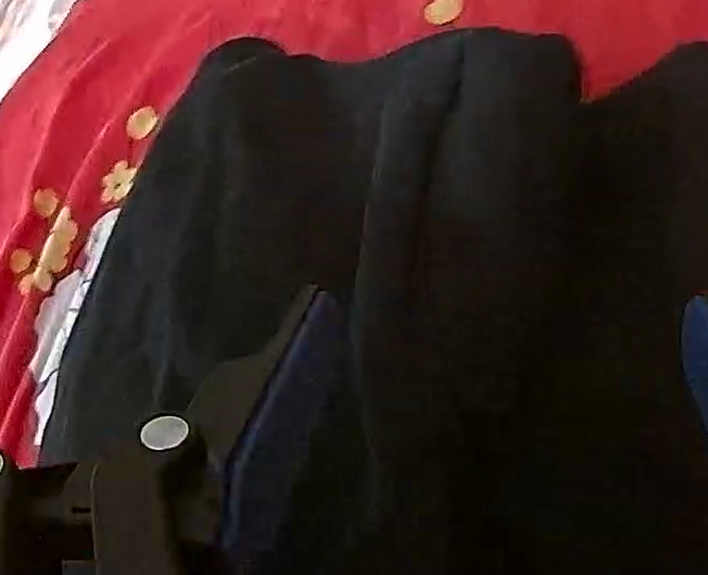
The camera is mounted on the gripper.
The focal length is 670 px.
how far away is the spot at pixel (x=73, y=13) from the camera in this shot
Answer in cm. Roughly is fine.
Roughly 50 cm from the viewpoint.
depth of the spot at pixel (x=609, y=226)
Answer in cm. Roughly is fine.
I'd say 15 cm.
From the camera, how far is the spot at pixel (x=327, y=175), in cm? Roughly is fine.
I'd say 19 cm.
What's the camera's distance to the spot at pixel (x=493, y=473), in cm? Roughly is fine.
That's 14 cm.
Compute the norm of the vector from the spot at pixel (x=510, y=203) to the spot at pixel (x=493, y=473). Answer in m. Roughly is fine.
That's roughly 0.06 m.
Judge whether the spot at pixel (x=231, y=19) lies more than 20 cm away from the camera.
Yes.
